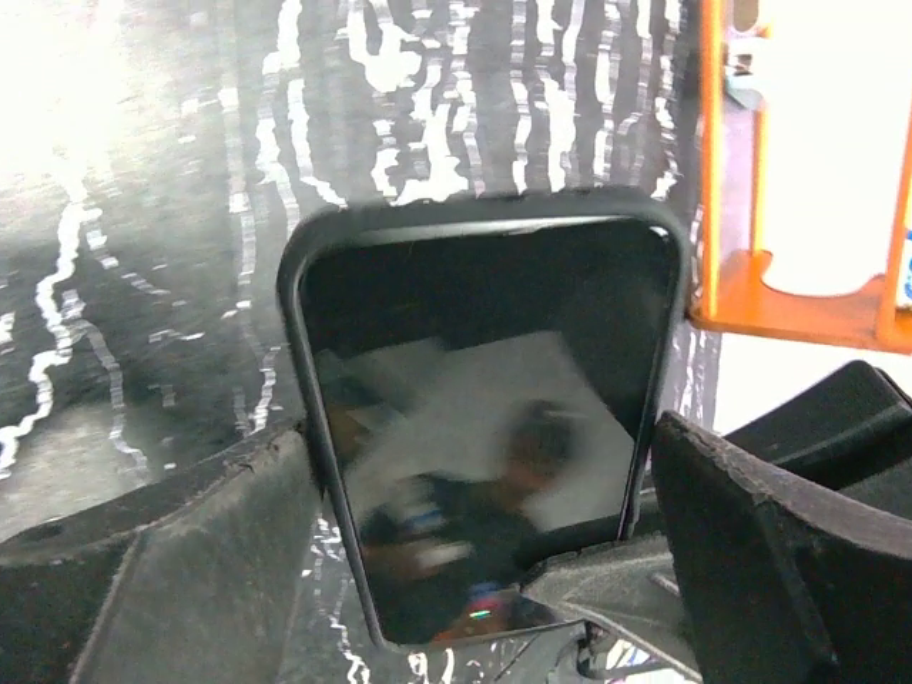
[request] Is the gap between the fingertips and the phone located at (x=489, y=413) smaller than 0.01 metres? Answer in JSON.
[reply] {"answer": false}
